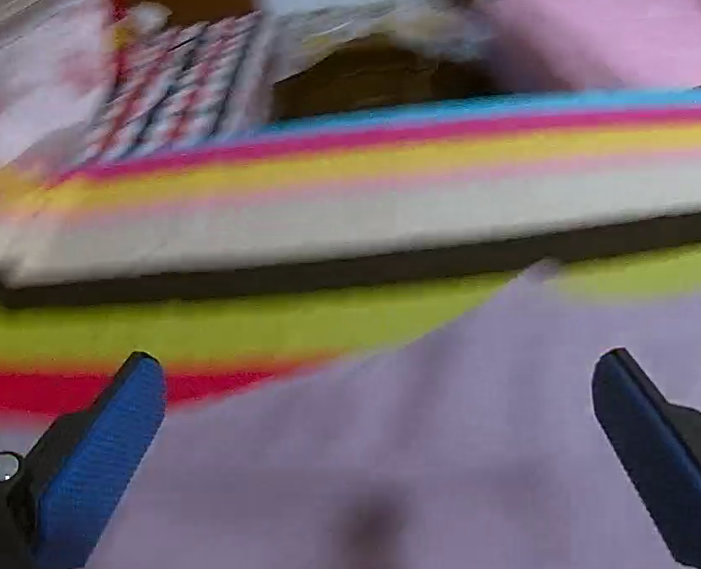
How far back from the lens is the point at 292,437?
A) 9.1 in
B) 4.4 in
A
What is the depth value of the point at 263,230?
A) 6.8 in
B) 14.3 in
B
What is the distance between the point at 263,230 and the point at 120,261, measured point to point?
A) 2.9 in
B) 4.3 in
B
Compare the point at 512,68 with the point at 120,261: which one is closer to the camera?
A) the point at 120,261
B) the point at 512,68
A
